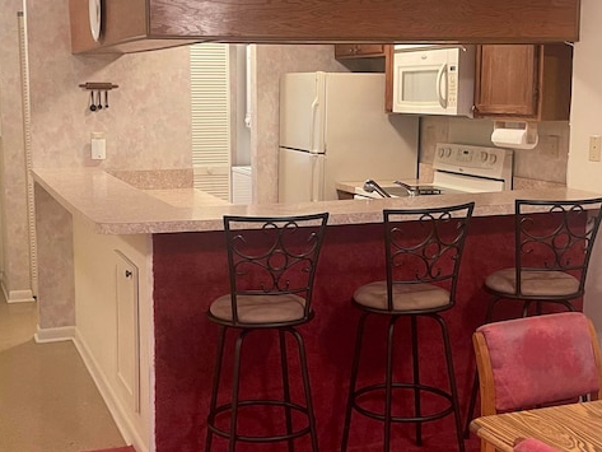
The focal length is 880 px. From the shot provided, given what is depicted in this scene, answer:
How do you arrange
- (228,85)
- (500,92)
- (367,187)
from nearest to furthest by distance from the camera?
1. (500,92)
2. (367,187)
3. (228,85)

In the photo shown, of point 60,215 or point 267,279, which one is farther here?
point 60,215

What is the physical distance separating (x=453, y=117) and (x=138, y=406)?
2.77 meters

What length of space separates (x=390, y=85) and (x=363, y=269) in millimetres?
2213

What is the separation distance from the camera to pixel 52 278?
5031 millimetres

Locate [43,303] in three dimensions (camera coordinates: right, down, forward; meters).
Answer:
(-1.49, 0.45, 5.05)

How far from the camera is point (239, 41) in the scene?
3.25 meters

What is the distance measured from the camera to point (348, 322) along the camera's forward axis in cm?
352

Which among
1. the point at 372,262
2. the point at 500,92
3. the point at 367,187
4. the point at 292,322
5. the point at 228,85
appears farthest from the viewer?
the point at 228,85

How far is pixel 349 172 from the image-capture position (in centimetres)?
565

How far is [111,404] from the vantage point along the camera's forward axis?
13.2 ft

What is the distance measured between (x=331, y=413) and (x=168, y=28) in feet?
5.34

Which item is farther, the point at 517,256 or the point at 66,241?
the point at 66,241

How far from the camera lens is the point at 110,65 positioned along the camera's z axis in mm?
4953

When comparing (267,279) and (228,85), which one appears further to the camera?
(228,85)

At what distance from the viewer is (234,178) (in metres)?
7.15

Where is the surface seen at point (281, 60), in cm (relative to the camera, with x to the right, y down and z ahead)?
(-13, -115, 611)

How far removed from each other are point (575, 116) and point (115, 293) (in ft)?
7.09

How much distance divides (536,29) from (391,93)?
1.80 metres

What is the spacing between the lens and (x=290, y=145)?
5.99 m

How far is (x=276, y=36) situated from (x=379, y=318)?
1.19 meters

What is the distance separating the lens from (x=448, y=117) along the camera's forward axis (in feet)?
17.7

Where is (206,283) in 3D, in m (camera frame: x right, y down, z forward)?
(-0.35, 0.21, 3.29)
